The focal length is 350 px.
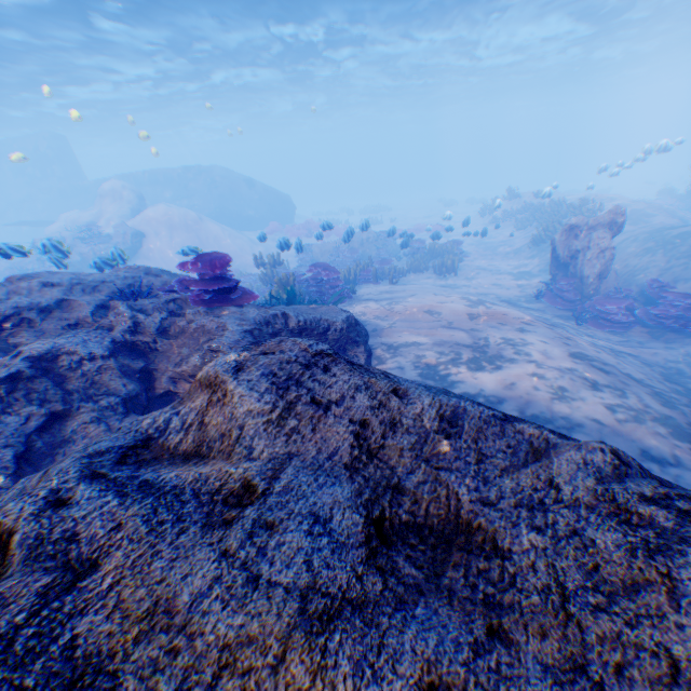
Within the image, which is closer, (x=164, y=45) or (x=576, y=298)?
(x=576, y=298)

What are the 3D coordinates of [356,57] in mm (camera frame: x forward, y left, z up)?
(26984, -885, 22473)

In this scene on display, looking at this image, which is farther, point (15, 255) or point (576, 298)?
point (576, 298)

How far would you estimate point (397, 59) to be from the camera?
1128 inches

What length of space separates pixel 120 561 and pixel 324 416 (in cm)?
96

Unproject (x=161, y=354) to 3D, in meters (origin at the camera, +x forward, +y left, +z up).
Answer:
(4.58, 2.44, -0.12)

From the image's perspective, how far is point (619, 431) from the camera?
14.0 ft

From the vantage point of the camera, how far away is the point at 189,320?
4629mm

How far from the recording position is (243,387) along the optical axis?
1749 millimetres

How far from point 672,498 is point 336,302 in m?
8.35

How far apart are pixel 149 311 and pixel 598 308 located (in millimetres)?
11041

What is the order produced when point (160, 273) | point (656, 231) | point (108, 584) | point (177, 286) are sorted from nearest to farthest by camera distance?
point (108, 584), point (177, 286), point (160, 273), point (656, 231)

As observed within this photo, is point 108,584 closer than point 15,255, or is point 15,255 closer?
point 108,584

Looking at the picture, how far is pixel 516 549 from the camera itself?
135 centimetres

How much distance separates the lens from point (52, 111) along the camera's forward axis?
32625mm

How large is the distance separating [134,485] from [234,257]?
72.5 ft

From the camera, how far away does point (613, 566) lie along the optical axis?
4.00 feet

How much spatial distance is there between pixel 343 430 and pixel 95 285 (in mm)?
5627

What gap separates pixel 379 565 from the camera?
4.30 ft

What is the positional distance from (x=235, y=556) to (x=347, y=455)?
2.09 feet

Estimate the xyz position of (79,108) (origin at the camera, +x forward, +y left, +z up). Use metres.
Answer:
(32.53, 25.06, 22.31)

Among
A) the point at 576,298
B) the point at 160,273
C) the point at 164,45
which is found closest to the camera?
the point at 160,273

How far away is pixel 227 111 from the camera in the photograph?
41.0 meters
